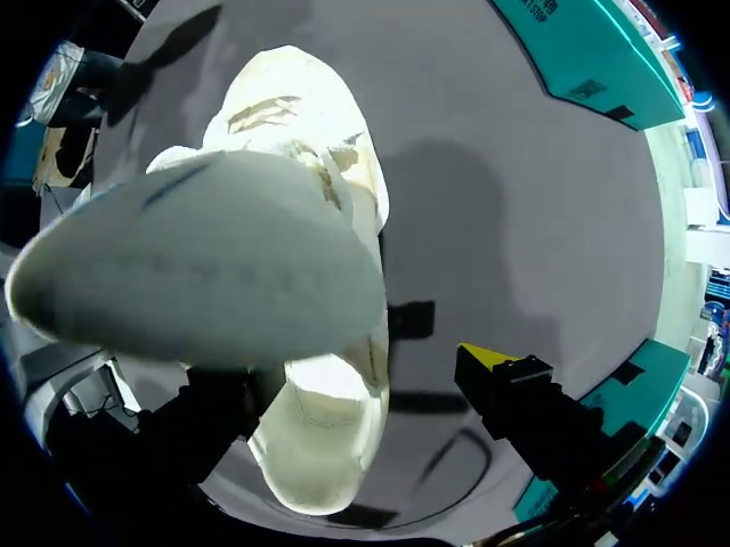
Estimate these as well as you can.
What's the depth of the surface at [414, 340] in this frame?
Answer:
About 18.4 centimeters
Does the surface at [514, 117] fall at a range of less than 40 centimeters from the camera? Yes or no?
Answer:
Yes
Range to the surface at [406, 369]?
Answer:
About 18.6 centimeters
Checking: how far is the surface at [395, 427] from my camera right now?
Answer:
About 19.2 centimeters
Tell me how far into the scene the surface at [408, 154] sits, measured from the camera.
Answer:
About 17.0 centimeters
Quick sanity check: the surface at [501, 227] more than 10 centimeters out from the camera? Yes or no?
Answer:
Yes
What's the depth to the surface at [569, 209]?
Answer:
About 17.7 centimeters
